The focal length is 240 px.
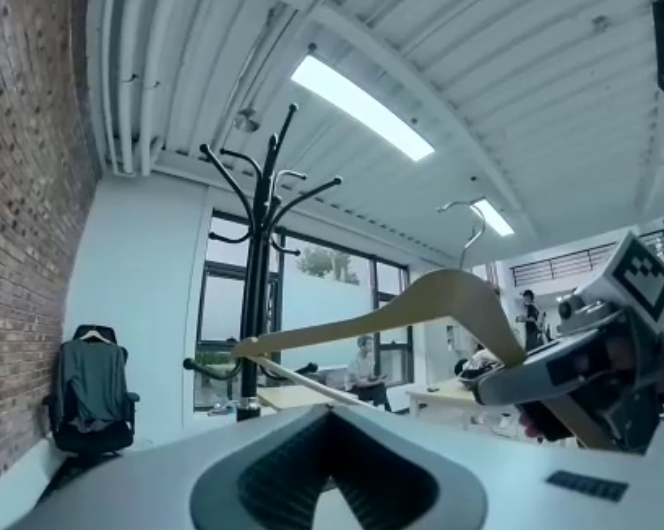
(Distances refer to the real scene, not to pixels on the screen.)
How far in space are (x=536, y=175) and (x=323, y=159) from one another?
7.935 feet

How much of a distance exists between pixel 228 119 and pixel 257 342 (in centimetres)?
220.6

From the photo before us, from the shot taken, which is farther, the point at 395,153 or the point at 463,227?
the point at 463,227

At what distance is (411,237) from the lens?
4054mm

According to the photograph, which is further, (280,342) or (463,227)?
(463,227)

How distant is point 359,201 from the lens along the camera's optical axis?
3126mm

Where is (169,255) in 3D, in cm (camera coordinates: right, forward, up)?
(-145.1, 196.6, 11.4)

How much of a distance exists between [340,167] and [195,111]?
4.738ft

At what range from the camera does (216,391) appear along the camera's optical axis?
215.2cm

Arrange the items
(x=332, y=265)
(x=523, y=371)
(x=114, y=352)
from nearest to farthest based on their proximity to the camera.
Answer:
1. (x=523, y=371)
2. (x=114, y=352)
3. (x=332, y=265)

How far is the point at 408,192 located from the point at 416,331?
8.196 feet

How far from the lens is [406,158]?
2.32 meters

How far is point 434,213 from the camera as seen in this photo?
10.807 feet

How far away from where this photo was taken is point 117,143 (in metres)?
1.52

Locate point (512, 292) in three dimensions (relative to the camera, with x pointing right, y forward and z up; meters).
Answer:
(3.426, 4.044, -0.456)

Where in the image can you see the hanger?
(414, 307)

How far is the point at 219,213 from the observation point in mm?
2570

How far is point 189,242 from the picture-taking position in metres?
2.11
